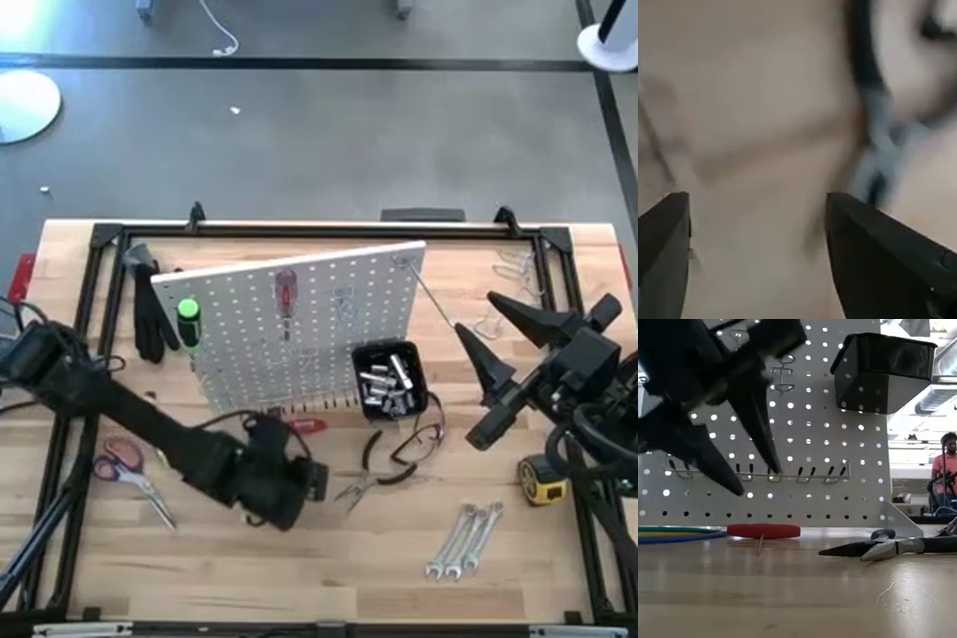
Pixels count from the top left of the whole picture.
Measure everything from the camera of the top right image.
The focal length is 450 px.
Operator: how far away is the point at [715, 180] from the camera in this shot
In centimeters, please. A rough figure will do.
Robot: I'd estimate 16 cm.
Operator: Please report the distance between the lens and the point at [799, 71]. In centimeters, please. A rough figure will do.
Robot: About 19 cm from the camera.
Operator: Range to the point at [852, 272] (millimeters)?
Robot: 93 mm.
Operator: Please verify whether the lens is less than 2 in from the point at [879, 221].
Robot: no
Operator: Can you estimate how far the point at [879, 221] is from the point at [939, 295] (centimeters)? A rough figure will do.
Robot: Approximately 3 cm.
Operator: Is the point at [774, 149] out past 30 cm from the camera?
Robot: no
